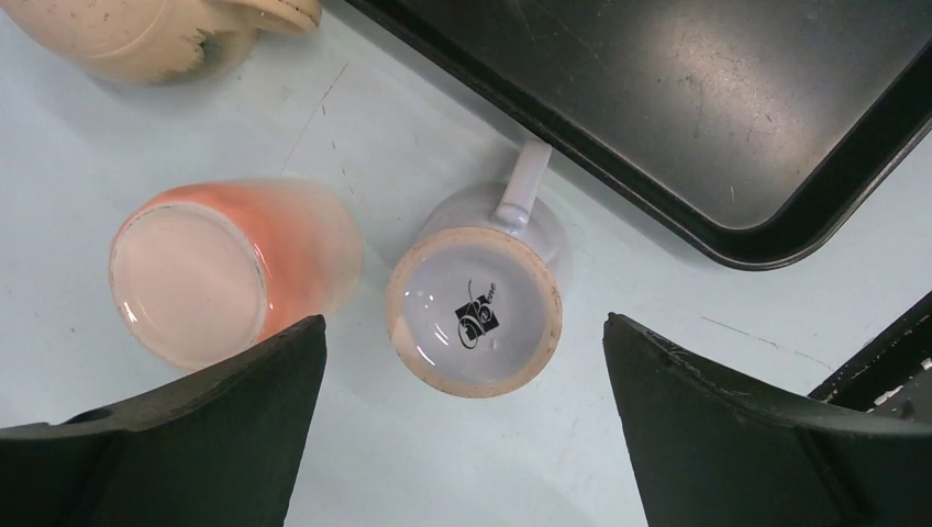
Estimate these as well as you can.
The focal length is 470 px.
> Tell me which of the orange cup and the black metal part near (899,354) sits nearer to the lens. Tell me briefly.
I'd say the orange cup.
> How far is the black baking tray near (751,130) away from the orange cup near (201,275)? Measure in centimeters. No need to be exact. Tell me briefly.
About 26 centimeters.
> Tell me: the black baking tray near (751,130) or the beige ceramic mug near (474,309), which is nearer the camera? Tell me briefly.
The beige ceramic mug is in front.
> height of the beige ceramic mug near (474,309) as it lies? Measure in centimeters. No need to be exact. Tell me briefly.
It's 10 centimeters tall.
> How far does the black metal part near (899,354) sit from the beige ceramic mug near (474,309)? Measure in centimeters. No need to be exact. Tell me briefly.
Straight line: 24 centimeters.
